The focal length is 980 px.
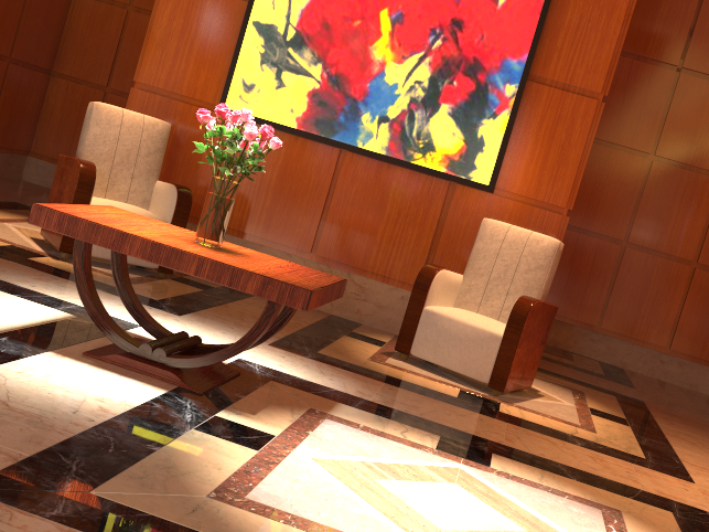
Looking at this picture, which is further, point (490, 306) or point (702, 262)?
point (702, 262)

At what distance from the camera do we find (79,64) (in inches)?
370

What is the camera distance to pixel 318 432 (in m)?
3.82

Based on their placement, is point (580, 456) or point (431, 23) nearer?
point (580, 456)

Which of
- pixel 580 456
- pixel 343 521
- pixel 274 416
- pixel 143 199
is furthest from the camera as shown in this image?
pixel 143 199

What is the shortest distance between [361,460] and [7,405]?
1245 mm

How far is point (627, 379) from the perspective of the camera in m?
8.03

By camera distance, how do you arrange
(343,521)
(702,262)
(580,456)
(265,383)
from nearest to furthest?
1. (343,521)
2. (265,383)
3. (580,456)
4. (702,262)

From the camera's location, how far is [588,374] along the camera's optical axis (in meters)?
7.60

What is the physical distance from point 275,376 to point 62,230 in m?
1.21

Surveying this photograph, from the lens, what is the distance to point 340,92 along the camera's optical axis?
6683mm

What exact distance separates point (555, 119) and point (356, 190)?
143 centimetres

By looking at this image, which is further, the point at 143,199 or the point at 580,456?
the point at 143,199

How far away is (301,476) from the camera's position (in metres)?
3.25

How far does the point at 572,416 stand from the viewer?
18.6ft

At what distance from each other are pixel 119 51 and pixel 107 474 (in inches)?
284

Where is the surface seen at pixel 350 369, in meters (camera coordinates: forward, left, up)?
(5.19, 0.02, -0.54)

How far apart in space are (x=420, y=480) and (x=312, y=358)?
171 centimetres

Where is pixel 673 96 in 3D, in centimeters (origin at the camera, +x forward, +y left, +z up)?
(844, -280, 149)

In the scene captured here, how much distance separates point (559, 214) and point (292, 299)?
328 cm

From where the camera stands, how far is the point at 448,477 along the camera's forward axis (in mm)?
3718

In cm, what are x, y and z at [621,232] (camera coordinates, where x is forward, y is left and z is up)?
(856, -237, 30)

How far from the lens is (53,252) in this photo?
6109mm
